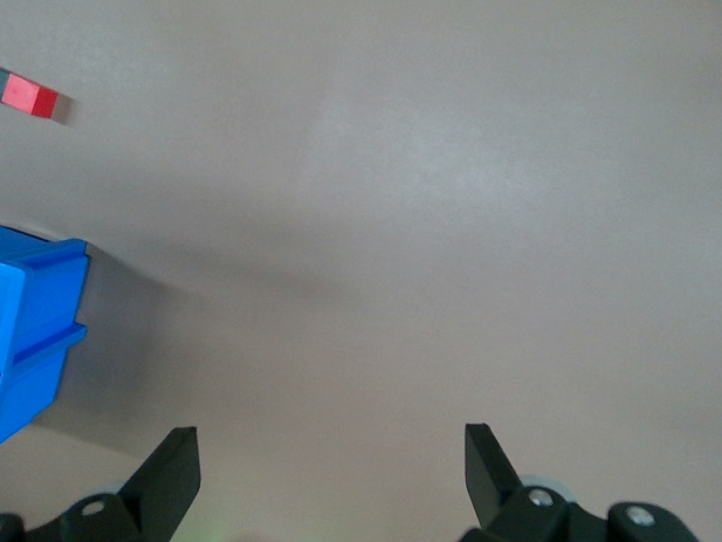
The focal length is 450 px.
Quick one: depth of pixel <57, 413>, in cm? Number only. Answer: 64.6
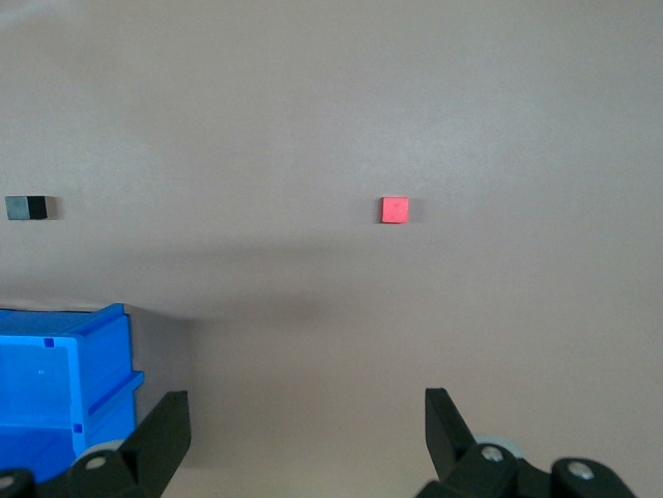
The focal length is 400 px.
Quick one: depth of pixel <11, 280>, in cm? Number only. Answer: 65.3
